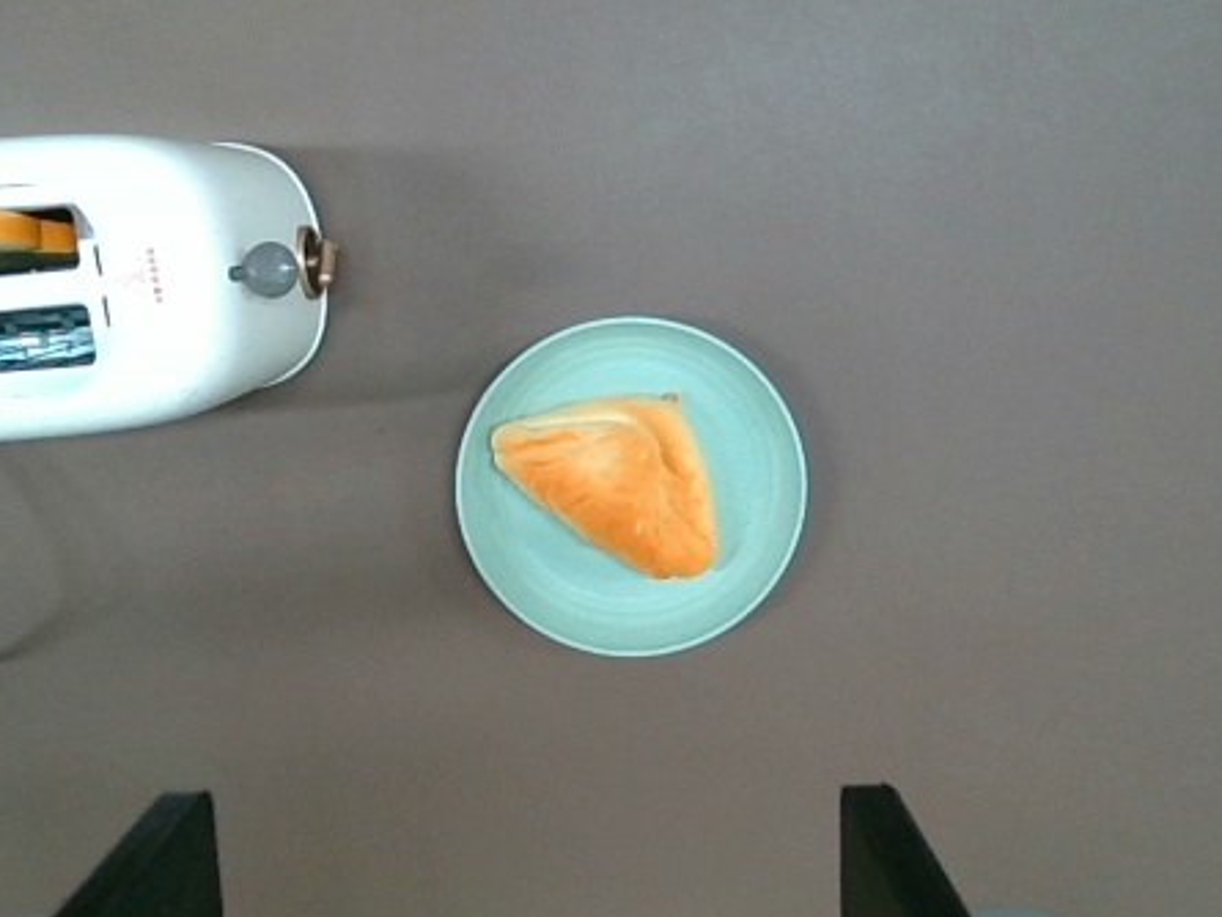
Operator: Can you tell me whether the triangular pastry at pixel (613, 462) or the pale green plate at pixel (578, 594) is smaller in real life?
Robot: the triangular pastry
Operator: Which horizontal direction in the frame leads the toaster at pixel (182, 306) to the triangular pastry at pixel (613, 462)?
Robot: right
Operator: Compared with the pale green plate at pixel (578, 594), is the toaster at pixel (182, 306) further right or left in the photo?
Robot: left
Operator: For moving the toaster at pixel (182, 306) to the pale green plate at pixel (578, 594), state the direction in the image: up or down.
Robot: down
